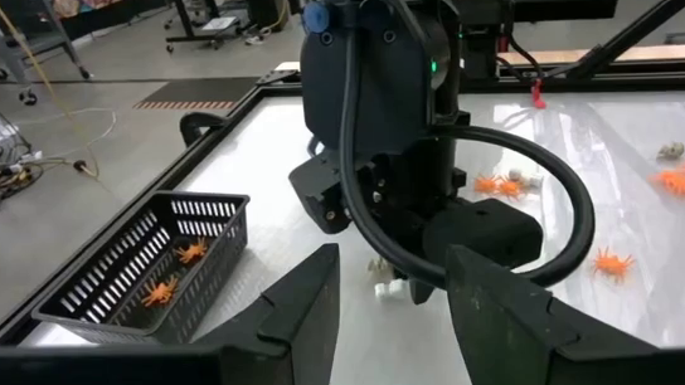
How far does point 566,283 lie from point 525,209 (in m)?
0.09

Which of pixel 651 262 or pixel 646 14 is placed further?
pixel 646 14

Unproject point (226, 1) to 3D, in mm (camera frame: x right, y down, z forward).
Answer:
(-1379, -2261, 4854)

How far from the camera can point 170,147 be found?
2527mm

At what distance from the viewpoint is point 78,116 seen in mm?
3194

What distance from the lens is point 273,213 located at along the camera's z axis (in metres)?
0.45

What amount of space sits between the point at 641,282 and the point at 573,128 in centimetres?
24.3

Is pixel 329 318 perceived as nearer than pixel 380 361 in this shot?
Yes

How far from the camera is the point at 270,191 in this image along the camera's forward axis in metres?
0.48

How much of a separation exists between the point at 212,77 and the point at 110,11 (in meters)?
2.91

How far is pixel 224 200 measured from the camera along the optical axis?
396 millimetres

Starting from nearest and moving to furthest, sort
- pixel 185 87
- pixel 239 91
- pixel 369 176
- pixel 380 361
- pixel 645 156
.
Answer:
pixel 369 176 → pixel 380 361 → pixel 645 156 → pixel 239 91 → pixel 185 87

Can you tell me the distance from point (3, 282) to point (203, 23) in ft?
11.14

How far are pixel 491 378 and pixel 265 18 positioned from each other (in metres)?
4.48

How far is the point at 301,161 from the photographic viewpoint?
1.741 feet

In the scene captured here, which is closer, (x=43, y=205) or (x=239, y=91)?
(x=43, y=205)

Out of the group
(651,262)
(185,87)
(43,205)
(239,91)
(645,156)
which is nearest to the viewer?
(651,262)

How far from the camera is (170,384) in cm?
3.6

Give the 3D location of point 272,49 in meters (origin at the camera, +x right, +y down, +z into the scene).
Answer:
(-0.647, -1.325, 3.799)

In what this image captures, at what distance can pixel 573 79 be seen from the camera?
22.04 inches

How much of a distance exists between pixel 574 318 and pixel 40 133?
147.00 inches

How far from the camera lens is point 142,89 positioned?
345.2 cm

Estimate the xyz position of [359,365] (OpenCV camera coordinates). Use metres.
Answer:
(0.012, 0.124, 0.291)
